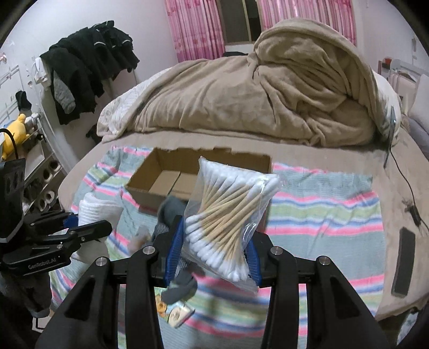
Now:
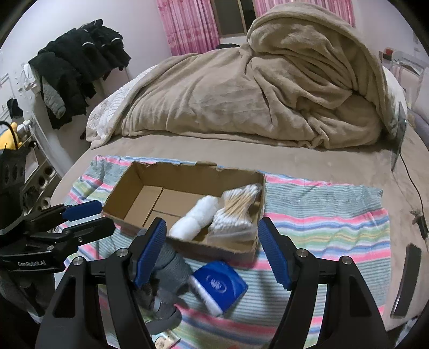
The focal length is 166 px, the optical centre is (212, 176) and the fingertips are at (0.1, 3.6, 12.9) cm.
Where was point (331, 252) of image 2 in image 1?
[329, 223]
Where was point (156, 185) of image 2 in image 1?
[174, 169]
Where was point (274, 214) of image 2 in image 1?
[279, 193]
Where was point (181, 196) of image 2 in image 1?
[197, 178]
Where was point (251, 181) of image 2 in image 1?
[260, 163]
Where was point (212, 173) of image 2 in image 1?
[227, 155]
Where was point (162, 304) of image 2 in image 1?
[182, 269]
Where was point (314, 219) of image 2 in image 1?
[312, 198]
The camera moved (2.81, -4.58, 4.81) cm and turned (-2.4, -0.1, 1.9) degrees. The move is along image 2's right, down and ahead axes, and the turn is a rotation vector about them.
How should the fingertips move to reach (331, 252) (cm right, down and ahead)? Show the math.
Match in image 1: (329, 223)
Lens distortion: too large to triangulate
Depth ~ 17.1 cm
Right of the camera ~ 16.9 cm
Down from the camera ~ 10.9 cm
From the fingertips = (right, down, depth) - fingertips = (16.9, 10.9, 17.1) - (0.1, 3.6, 12.9) = (16.8, 7.3, 4.2) cm
Is that point where the fingertips would close? no
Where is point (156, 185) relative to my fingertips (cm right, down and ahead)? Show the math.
Match in image 1: (174, 169)
Lens distortion: small
With the camera's turn undone = (174, 169) rotated by (2.4, 0.1, -1.9) degrees = (174, 163)
Shift in y = 163 - 185 = -22 px
Pixels from centre = 163 - 176 = -13 px
Depth = (focal length * move down - pixels from centre * move ahead) / shift = (166 * (-4.58) - (-13) * 4.81) / (-22) = (-760.28 - (-62.53)) / (-22) = -697.75 / (-22) = 31.7 cm
Right of the camera ~ -11.2 cm
Down from the camera ~ 1.8 cm
From the fingertips = (right, down, depth) - fingertips = (-11.2, 1.8, 31.7) - (0.1, 3.6, 12.9) = (-11.3, -1.8, 18.8) cm
Is that point where the fingertips would close? no
